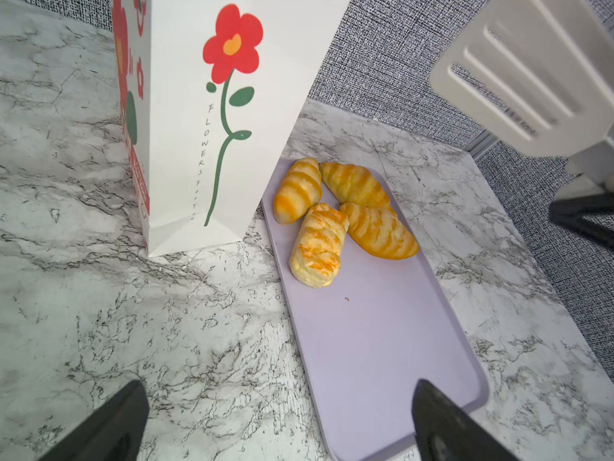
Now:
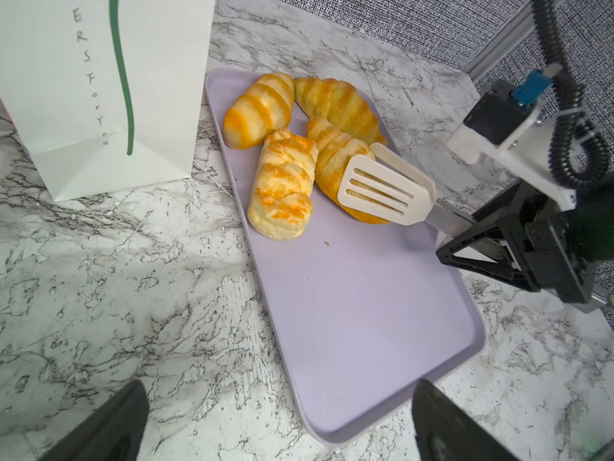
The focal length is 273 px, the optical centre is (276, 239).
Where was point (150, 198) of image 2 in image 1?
[212, 256]
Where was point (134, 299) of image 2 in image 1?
[200, 335]
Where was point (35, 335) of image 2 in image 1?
[133, 358]
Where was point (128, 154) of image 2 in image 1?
[204, 225]
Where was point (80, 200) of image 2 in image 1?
[165, 257]
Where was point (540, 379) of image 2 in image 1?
[547, 440]
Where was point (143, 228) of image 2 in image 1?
[207, 280]
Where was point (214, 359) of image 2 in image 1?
[258, 390]
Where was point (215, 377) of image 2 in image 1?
[258, 404]
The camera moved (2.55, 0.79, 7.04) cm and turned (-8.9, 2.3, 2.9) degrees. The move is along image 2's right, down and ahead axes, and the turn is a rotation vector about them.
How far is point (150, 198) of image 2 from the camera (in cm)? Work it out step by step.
Match in image 1: (212, 256)
Lens distortion: small
Without the rotation = (212, 256) rotated by (8.9, -2.3, -2.9) degrees = (200, 217)
Shift in x = 200 - 150 = 50 px
Pixels from centre = 200 - 276 = -76 px
Depth = (focal length * move right - pixels from centre * move ahead) / shift = (273 * 2.55 - (-76) * 7.04) / 50 = (696.15 - (-535.04)) / 50 = 1231.19 / 50 = 24.6 cm
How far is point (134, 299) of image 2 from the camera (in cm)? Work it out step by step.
Match in image 1: (200, 335)
Lens distortion: small
Without the rotation = (200, 335) rotated by (8.9, -2.3, -2.9) degrees = (195, 294)
Shift in x = 195 - 134 = 61 px
Pixels from centre = 195 - 276 = -81 px
Depth = (focal length * move right - pixels from centre * move ahead) / shift = (273 * 2.55 - (-81) * 7.04) / 61 = (696.15 - (-570.24)) / 61 = 1266.39 / 61 = 20.8 cm
